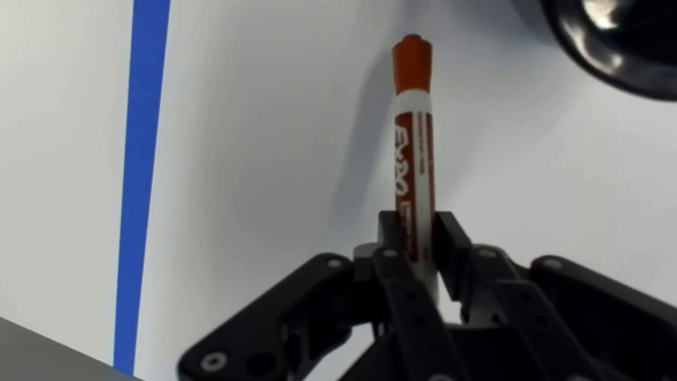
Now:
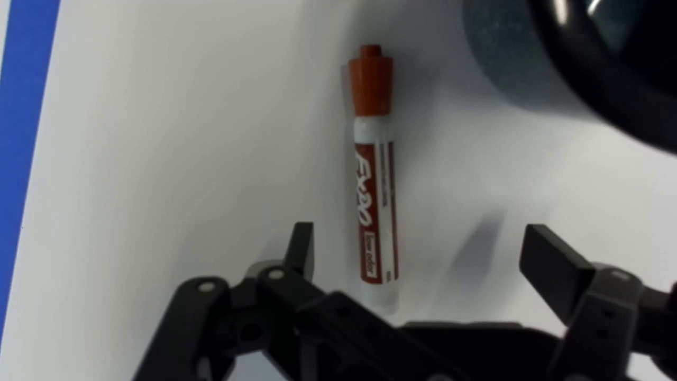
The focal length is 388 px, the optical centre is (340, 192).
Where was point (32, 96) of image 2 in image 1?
[152, 53]
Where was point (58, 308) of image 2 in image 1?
[182, 215]
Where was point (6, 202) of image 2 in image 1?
[139, 136]
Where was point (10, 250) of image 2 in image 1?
[144, 172]
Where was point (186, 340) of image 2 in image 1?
on the gripper
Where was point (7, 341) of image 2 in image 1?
[147, 239]
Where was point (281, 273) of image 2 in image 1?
on the gripper
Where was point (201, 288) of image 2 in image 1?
on the gripper
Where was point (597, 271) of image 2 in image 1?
on the gripper
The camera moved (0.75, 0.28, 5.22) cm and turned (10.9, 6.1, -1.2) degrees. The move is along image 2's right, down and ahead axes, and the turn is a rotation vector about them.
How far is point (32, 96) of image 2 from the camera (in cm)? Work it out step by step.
Match in image 1: (152, 53)
Lens distortion: small
Corrected for the turn = (152, 53) rotated by (-10.9, -6.1, 1.2) degrees = (111, 122)
Disparity in x = 111 − 32 = 79 px
Pixels from centre = 111 − 340 = -229 px
Depth = (focal length × move right − pixels from centre × move ahead) / disparity = (388 × 0.75 − (-229) × 5.22) / 79 = (291 − (-1195.38)) / 79 = 1486.38 / 79 = 18.8 cm
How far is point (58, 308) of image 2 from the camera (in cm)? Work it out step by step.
Match in image 1: (182, 215)
Lens distortion: small
Corrected for the turn = (182, 215) rotated by (-10.9, -6.1, 1.2) degrees = (124, 290)
Disparity in x = 124 − 58 = 66 px
Pixels from centre = 124 − 340 = -216 px
Depth = (focal length × move right − pixels from centre × move ahead) / disparity = (388 × 0.75 − (-216) × 5.22) / 66 = (291 − (-1127.52)) / 66 = 1418.52 / 66 = 21.5 cm
